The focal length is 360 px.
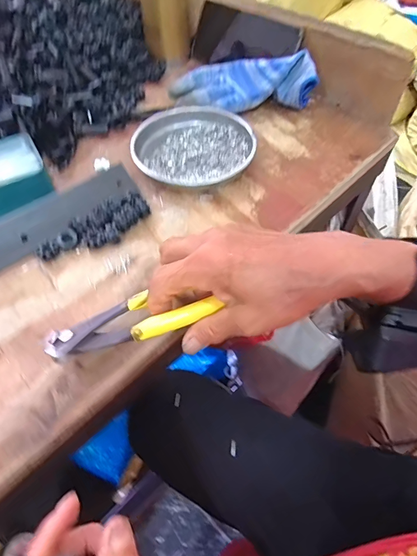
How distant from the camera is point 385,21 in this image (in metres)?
1.309

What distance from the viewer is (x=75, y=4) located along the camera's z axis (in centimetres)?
49.9

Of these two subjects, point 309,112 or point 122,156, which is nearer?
point 122,156

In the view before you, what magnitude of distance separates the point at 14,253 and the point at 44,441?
164 mm

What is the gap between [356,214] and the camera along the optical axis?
522 millimetres

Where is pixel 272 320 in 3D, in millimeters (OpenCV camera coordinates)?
(38, 25, 217)

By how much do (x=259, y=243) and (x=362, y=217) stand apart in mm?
371

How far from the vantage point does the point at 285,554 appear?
1.146 ft

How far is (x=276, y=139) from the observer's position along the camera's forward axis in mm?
423

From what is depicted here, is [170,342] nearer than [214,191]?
Yes

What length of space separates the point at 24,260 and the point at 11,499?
92.1 cm

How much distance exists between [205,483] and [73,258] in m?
0.262

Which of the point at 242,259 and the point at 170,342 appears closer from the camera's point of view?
the point at 242,259

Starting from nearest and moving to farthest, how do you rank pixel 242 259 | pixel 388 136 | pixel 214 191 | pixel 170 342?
pixel 242 259 < pixel 170 342 < pixel 214 191 < pixel 388 136

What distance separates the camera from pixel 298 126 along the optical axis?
43.6 cm

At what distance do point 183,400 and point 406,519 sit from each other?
229 millimetres

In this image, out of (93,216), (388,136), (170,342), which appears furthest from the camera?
(388,136)

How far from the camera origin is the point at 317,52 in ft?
1.449

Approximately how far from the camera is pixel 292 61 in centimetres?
41.6

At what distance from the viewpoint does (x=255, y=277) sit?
0.213 m

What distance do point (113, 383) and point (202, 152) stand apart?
0.269 metres

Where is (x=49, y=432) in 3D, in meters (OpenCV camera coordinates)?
(-0.107, 0.103, 0.243)

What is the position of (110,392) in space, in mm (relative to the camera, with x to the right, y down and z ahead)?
(-71, 83, 264)
